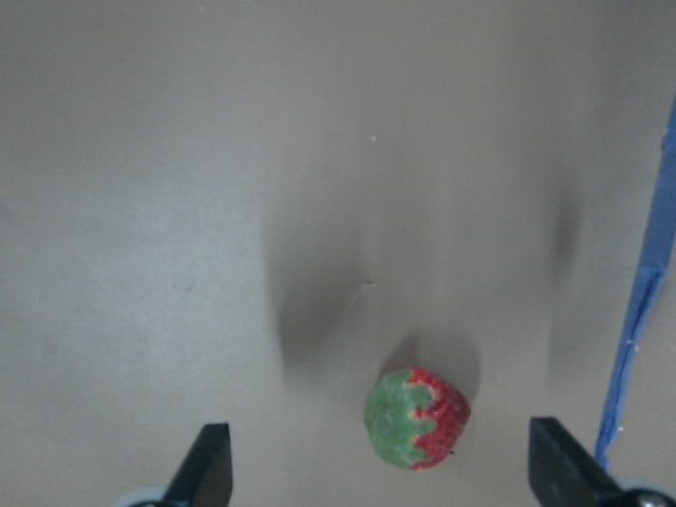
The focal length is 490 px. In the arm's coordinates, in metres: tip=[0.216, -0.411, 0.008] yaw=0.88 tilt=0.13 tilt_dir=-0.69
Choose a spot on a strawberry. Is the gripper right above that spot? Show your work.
Strawberry: at (416, 416)
Spot straight below the gripper: (375, 423)
Gap right in the image ≈ 0.013 m
Gap up in the image ≈ 0.007 m
Image right, in the arm's axes = (cos(yaw), sin(yaw)) = (cos(0.88), sin(0.88)) = (0.637, 0.771)
Image up, in the arm's axes = (-sin(yaw), cos(yaw)) = (-0.771, 0.637)
Move = gap right · image right + gap up · image up = 0.013 · (0.637, 0.771) + 0.007 · (-0.771, 0.637) = (0.003, 0.014) m
Target = tip + move = (0.216, -0.411) + (0.003, 0.014) = (0.219, -0.397) m
Length of the move = √(0.003² + 0.014²) = 0.014 m
Lined up (within 0.02 m)? 0.014 < 0.02, so yes
